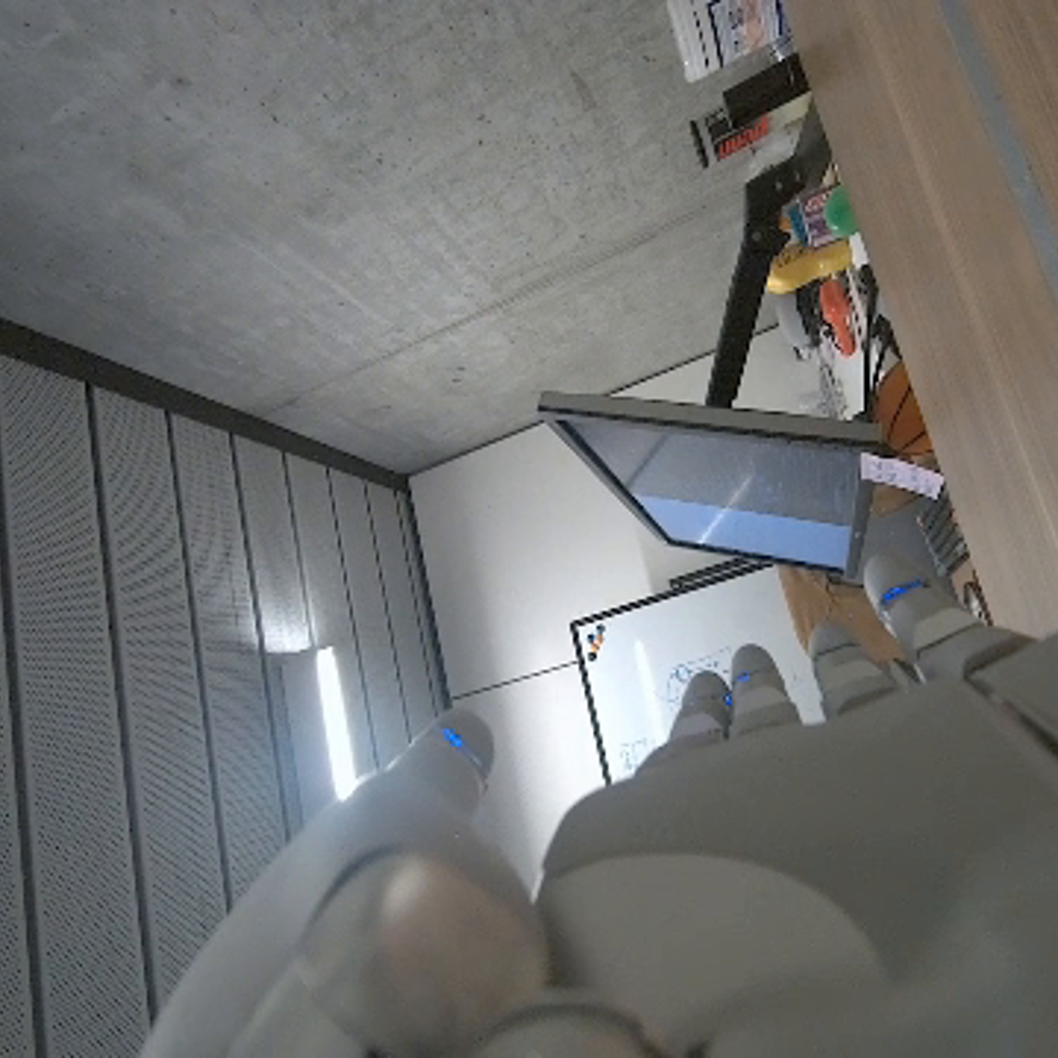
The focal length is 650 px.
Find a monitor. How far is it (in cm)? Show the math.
Pixel: (736, 480)
Endpoints: (592, 468), (867, 500)
Apparent span = sqrt((867 - 592)^2 + (500 - 468)^2) = 277 px
Physical span ≈ 34.8 cm
Depth = focal length * physical span / apparent span = 650 * 34.8 / 277 = 81.7 cm
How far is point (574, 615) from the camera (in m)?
2.443
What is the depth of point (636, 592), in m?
2.388
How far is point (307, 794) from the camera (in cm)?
180.1
